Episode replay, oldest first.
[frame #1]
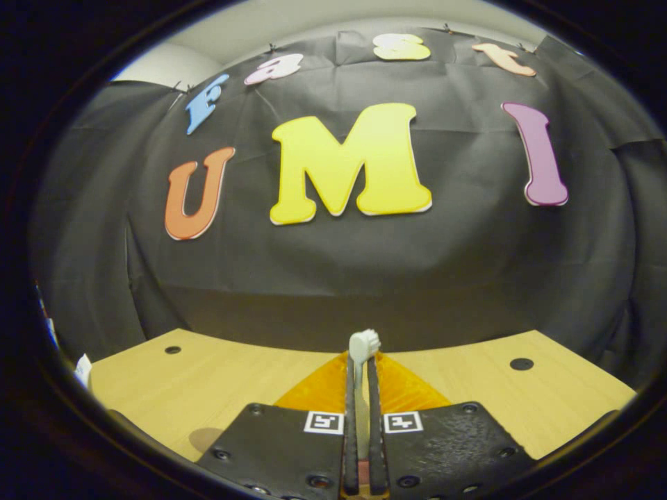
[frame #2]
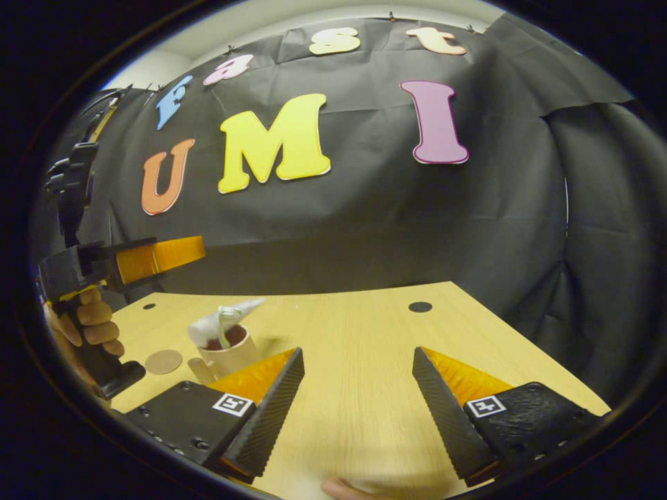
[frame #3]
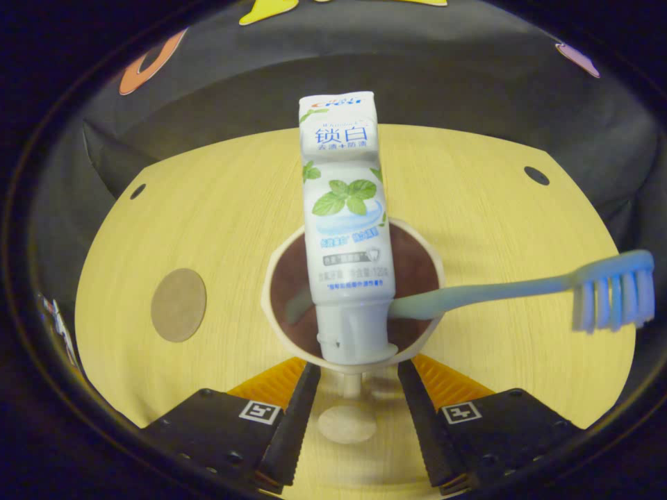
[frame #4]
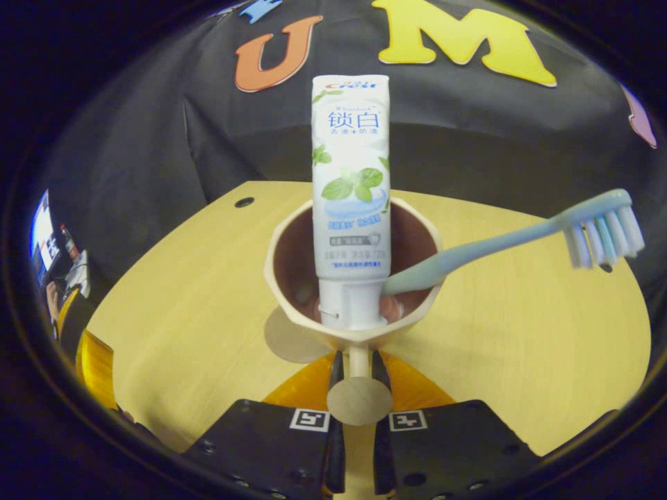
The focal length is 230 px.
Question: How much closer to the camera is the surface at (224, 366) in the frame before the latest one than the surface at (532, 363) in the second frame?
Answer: 25 mm

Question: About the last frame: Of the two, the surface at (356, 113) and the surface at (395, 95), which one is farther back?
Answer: the surface at (395, 95)

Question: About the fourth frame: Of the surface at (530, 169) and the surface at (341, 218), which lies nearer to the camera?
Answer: the surface at (341, 218)

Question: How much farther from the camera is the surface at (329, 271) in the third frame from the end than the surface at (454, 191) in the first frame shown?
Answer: 218 mm

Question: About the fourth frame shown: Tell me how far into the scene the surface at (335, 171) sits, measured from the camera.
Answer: approximately 90 mm

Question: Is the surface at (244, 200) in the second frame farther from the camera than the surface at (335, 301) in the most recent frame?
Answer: yes

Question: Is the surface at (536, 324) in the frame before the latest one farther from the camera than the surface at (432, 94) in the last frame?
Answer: no

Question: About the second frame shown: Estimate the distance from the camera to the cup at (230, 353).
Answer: approximately 216 mm

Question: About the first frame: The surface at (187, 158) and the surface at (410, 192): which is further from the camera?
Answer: the surface at (187, 158)

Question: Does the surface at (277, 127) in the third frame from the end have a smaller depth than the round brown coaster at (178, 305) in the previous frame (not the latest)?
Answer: no

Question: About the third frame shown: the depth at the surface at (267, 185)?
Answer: approximately 280 mm

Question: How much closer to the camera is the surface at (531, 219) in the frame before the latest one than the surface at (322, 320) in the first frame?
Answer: 267 mm

